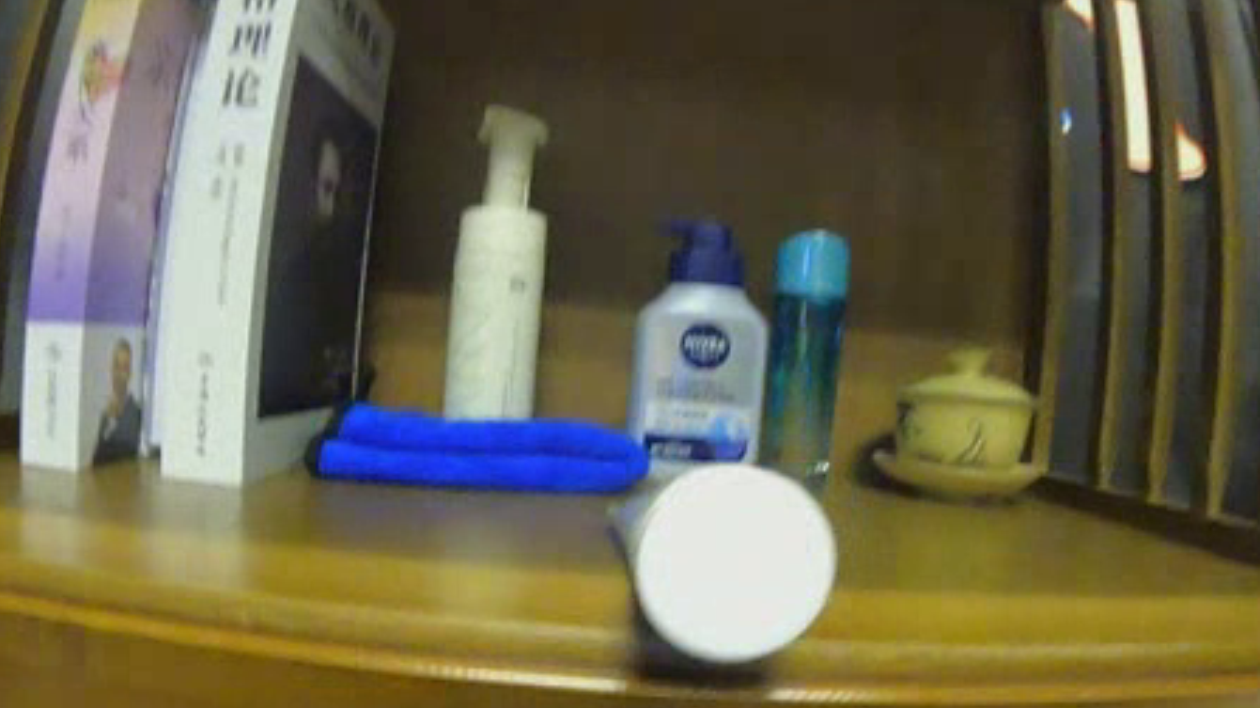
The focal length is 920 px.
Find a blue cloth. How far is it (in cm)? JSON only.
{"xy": [424, 449], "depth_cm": 36.6}
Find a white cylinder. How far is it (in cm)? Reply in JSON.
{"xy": [725, 534], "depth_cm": 16.8}
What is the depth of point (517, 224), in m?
0.42
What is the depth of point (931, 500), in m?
0.45
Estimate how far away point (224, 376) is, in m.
0.32
